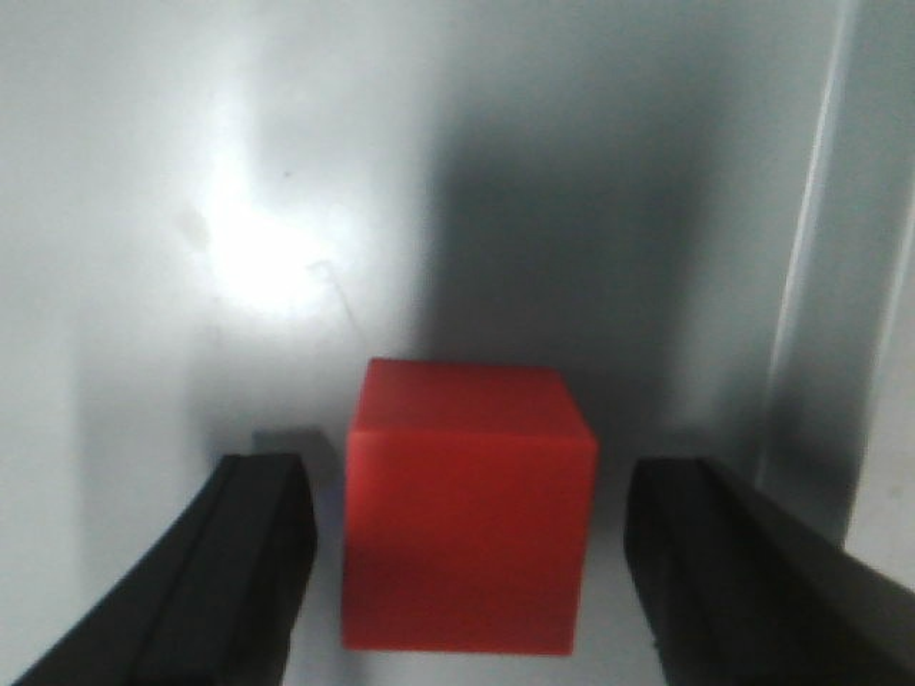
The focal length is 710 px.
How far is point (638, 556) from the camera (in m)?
0.120
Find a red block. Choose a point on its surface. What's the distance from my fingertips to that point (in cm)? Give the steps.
Where the fingertips would meet: pixel (458, 496), depth ≈ 12.0 cm
Red block: pixel (472, 458), depth ≈ 9.3 cm
Forward = object depth - fingertip depth = 9.3 - 12.0 = -2.7 cm
Right of the fingertips ≈ 0.2 cm
Down from the fingertips ≈ -1.2 cm
Straight-line distance = √(forward² + right² + down²) = √((-2.7)² + 0.2² + (-1.2)²) = 3.0 cm
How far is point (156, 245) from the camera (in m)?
0.121
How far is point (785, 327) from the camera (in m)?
0.127
